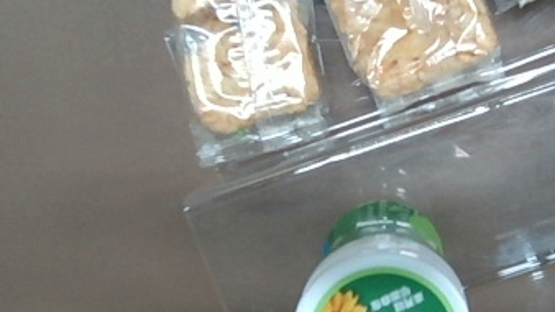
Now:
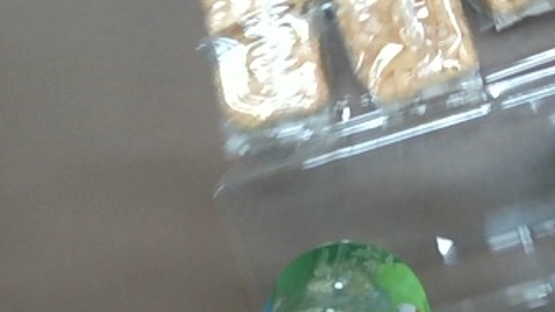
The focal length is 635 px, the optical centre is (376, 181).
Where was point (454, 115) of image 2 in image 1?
[472, 109]
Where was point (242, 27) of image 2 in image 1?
[213, 11]
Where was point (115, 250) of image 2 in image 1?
[74, 284]
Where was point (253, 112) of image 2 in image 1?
[230, 114]
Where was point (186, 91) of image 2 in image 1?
[152, 94]
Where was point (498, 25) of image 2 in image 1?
[522, 1]
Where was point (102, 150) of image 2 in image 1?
[56, 167]
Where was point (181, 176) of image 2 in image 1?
[149, 195]
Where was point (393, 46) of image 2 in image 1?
[395, 31]
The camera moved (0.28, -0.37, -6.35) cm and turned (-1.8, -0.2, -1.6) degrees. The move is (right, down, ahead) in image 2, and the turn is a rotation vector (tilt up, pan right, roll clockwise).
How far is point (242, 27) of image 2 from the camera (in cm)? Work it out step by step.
Match in image 1: (213, 11)
Lens distortion: small
With the camera's turn undone = (213, 11) rotated by (1.8, 0.2, 1.6) degrees = (219, -15)
Shift in y = -15 - 27 = -42 px
Pixels from centre = -15 - 181 = -196 px
Depth = (focal length × move down - pixels from centre × move ahead) / shift = (635 × (-0.37) - (-196) × (-6.35)) / (-42) = (-234.95 - 1244.6) / (-42) = -1479.55 / (-42) = 35.2 cm
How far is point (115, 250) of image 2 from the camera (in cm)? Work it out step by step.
Match in image 1: (74, 284)
Lens distortion: small
With the camera's turn undone = (74, 284) rotated by (1.8, 0.2, 1.6) degrees = (76, 255)
Shift in x = 76 - 115 = -39 px
Pixels from centre = 76 - 376 = -300 px
Depth = (focal length × move right - pixels from centre × move ahead) / shift = (635 × 0.28 - (-300) × (-6.35)) / (-39) = (177.8 - 1905) / (-39) = -1727.2 / (-39) = 44.3 cm
